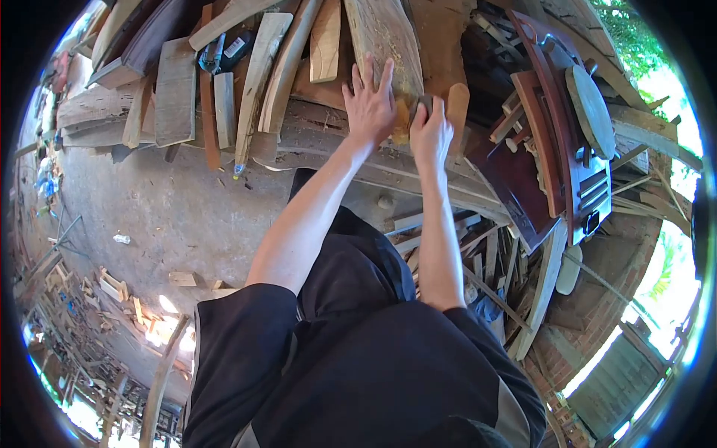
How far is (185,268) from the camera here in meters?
1.424

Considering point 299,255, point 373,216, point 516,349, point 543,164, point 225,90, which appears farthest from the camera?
point 516,349

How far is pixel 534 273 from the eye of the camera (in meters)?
1.857

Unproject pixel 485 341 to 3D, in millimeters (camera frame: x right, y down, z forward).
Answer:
(179, 161, 262)

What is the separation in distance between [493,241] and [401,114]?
1.503 metres

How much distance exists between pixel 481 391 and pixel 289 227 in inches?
12.26

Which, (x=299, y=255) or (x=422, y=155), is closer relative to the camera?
(x=299, y=255)

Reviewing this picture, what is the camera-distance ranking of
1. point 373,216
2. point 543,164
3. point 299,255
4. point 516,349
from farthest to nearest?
point 516,349
point 373,216
point 543,164
point 299,255

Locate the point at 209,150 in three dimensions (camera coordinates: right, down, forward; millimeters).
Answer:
(-352, -184, 428)

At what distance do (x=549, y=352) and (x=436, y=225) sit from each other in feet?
9.458

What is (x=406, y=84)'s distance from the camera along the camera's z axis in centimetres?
38.8

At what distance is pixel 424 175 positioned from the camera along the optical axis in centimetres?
38.8

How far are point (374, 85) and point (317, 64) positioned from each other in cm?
13.5

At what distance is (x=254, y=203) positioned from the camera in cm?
134.4

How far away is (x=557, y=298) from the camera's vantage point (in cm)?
165.9

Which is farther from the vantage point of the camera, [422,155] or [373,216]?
[373,216]

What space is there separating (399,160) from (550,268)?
1229mm

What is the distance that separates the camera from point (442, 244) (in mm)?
383

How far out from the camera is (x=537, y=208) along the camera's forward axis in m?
0.566

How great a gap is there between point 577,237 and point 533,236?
0.179 metres

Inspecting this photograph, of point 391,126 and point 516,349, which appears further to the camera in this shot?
point 516,349

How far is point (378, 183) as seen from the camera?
0.734 m

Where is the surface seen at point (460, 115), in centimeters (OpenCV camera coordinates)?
(22.4, -25.4, 42.9)
